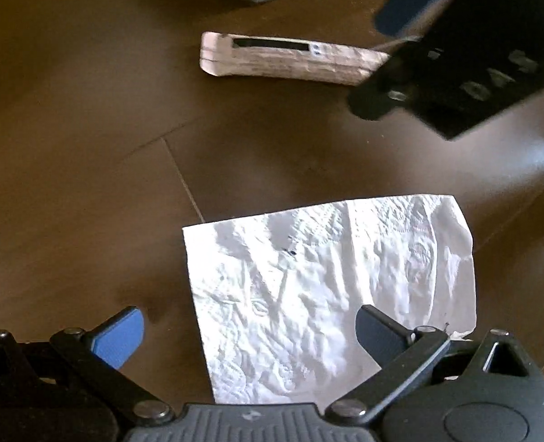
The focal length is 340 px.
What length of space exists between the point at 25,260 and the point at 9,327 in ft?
0.154

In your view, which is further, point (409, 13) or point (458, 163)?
point (458, 163)

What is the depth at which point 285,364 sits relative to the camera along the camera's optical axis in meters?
0.179

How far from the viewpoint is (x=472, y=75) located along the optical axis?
0.093 metres

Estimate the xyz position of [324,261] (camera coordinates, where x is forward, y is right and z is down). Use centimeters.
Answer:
(18.6, 2.9, 2.2)

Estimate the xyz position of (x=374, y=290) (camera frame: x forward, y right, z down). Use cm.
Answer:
(19.0, 6.1, 4.1)

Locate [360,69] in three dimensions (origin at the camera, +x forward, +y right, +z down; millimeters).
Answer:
(193, 57, -95)

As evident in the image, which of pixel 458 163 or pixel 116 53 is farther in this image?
pixel 458 163

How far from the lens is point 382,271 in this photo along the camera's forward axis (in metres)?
0.191

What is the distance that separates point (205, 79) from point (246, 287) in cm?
12.1

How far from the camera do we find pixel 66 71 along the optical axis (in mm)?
169

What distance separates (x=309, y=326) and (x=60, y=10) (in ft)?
0.888

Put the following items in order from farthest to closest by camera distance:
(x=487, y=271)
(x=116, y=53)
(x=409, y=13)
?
(x=487, y=271)
(x=116, y=53)
(x=409, y=13)

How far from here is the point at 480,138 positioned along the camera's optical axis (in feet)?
0.675

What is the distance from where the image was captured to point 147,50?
17.7cm

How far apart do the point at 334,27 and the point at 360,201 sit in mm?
118

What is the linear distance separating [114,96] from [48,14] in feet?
0.336

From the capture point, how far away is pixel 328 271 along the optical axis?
187 mm

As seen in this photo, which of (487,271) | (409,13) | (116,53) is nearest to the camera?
(409,13)

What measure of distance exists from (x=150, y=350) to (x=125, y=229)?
7.0 cm

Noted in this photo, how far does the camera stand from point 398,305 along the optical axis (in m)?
0.190

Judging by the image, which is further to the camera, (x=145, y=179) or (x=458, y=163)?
(x=458, y=163)

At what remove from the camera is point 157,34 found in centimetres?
17.8
